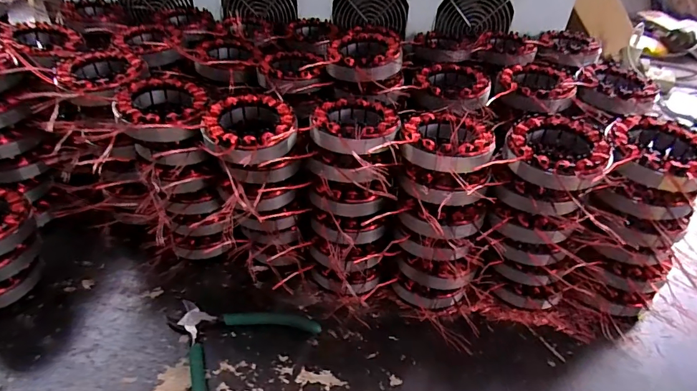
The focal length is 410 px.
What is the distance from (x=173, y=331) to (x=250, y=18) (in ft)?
1.502

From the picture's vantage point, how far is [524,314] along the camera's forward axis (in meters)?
0.447

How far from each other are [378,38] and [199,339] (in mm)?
381

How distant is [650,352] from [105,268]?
0.591 metres

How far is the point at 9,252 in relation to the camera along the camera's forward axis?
0.403 meters

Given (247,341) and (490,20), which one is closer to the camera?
(247,341)

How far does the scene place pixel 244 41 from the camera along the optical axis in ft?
1.813

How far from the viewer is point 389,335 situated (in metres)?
0.422

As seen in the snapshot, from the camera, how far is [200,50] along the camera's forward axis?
50.8 centimetres

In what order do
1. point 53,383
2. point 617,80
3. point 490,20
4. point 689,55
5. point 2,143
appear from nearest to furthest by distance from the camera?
1. point 53,383
2. point 2,143
3. point 617,80
4. point 490,20
5. point 689,55

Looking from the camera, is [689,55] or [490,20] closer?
[490,20]

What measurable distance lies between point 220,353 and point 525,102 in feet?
1.377

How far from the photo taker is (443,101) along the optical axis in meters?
0.452

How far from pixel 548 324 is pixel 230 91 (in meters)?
0.445

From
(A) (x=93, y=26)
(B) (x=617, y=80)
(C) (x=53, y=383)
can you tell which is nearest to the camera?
(C) (x=53, y=383)

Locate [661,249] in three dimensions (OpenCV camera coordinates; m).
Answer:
(0.286, 0.049, 0.375)

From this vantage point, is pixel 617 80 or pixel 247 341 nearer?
pixel 247 341

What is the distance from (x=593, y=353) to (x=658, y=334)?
0.083 meters

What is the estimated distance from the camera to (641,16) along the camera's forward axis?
4.044ft

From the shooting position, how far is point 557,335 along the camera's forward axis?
42.7cm

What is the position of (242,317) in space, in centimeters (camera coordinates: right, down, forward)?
(-10.9, 12.6, 42.5)

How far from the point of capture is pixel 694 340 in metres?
0.427

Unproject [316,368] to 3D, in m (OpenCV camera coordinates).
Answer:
(-0.030, 0.164, 0.389)
